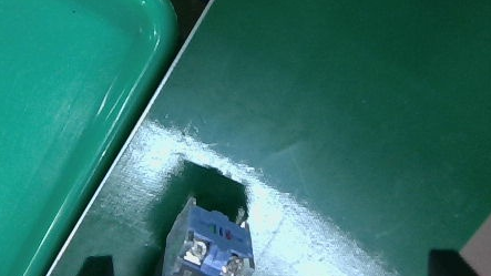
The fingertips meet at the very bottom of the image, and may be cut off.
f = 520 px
From fingertips to the glossy dark-green conveyor belt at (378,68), what's the distance? I need it in mm. A rough figure will do. Format: JSON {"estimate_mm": 91}
